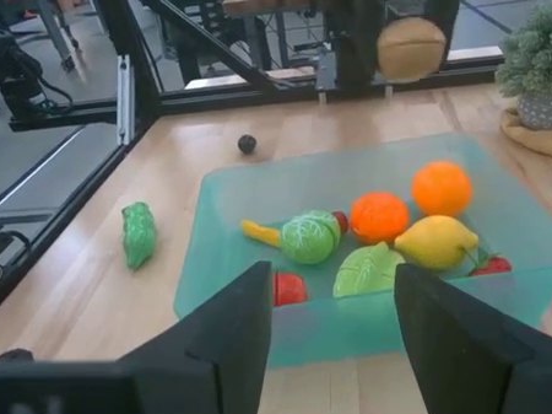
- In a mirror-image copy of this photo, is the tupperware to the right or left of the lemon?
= right
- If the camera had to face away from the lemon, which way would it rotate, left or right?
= left
